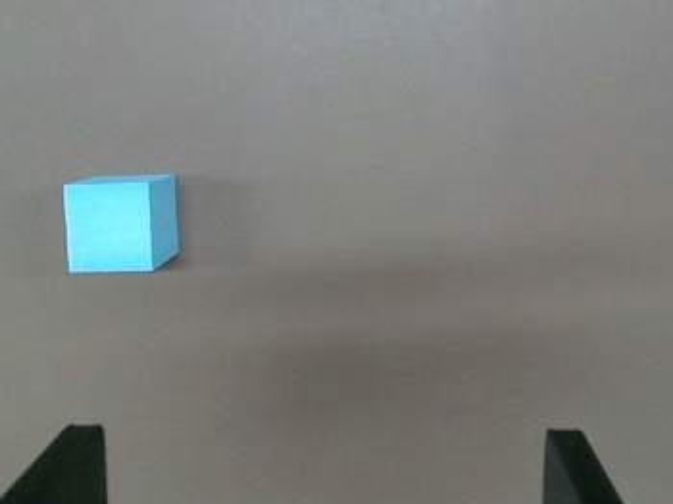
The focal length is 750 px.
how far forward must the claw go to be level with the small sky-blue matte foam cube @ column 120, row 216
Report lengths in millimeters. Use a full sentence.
The axial distance from the jaws to the small sky-blue matte foam cube @ column 120, row 216 is 346 mm.
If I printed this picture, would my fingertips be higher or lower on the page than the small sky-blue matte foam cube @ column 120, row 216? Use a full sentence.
The fingertips are lower in the picture.
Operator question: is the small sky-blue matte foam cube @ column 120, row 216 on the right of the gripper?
no
